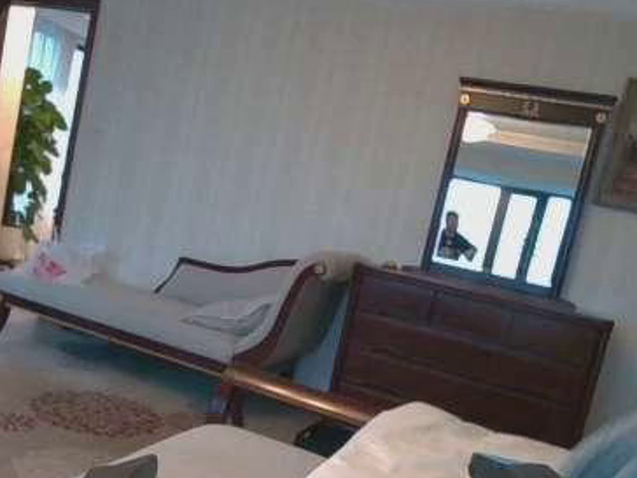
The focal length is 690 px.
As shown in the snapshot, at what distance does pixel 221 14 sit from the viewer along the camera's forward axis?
533.9cm

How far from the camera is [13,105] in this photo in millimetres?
6218

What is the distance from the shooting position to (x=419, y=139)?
4900mm

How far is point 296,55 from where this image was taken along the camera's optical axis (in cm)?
516.4

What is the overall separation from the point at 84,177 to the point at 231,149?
1309 millimetres

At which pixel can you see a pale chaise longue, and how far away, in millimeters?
(172, 312), 4630 millimeters

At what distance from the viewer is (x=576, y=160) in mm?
4612

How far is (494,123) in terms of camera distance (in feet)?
15.570

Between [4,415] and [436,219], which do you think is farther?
[436,219]

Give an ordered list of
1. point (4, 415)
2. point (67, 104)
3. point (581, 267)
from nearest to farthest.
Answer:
point (4, 415) < point (581, 267) < point (67, 104)

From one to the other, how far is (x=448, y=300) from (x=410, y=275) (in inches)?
10.88

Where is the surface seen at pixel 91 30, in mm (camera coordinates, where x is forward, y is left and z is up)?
(5648, 1834, 1673)

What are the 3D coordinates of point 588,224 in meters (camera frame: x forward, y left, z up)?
(4.608, -1.748, 0.082)

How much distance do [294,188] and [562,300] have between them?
2003mm

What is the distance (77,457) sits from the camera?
10.365 ft

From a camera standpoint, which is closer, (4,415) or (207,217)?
(4,415)

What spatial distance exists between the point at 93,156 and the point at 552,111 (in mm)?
3465

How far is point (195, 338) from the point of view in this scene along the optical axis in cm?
433.1
